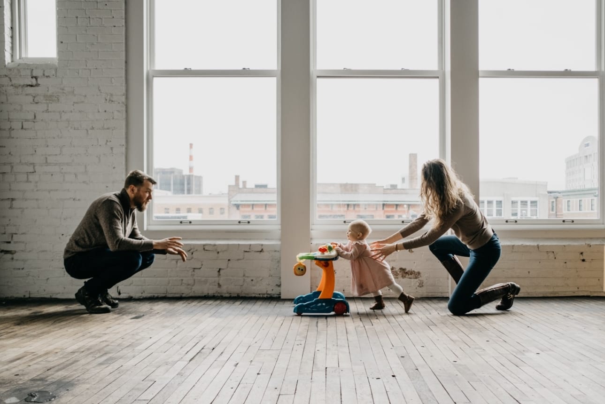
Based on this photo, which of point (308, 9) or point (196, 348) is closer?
point (196, 348)

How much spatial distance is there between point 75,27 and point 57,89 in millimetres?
633

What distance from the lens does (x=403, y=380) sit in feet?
7.77

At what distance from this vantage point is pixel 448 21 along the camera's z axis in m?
4.78

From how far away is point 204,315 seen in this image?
3919 millimetres

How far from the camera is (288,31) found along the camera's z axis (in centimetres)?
465

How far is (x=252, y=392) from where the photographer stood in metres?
2.22

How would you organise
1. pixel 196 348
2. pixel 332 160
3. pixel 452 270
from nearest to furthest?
pixel 196 348 < pixel 452 270 < pixel 332 160

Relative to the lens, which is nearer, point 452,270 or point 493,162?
point 452,270

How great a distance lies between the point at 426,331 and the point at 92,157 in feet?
11.4

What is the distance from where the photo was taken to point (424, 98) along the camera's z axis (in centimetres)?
497

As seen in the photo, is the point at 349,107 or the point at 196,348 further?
the point at 349,107

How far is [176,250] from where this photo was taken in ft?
12.8

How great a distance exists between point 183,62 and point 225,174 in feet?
4.02

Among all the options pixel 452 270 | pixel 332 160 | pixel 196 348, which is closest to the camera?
pixel 196 348

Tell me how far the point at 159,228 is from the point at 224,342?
213 centimetres

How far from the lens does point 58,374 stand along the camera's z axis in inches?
97.7

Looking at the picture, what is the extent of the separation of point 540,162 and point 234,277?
3340 mm

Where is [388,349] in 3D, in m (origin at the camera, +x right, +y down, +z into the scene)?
(0.52, 0.89, 2.93)

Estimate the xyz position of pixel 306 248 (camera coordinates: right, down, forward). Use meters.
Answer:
(0.04, 0.44, 4.66)

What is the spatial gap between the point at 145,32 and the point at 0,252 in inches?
101

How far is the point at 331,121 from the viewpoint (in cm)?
496

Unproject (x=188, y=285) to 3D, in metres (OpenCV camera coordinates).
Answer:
(-1.11, 0.82, 4.71)
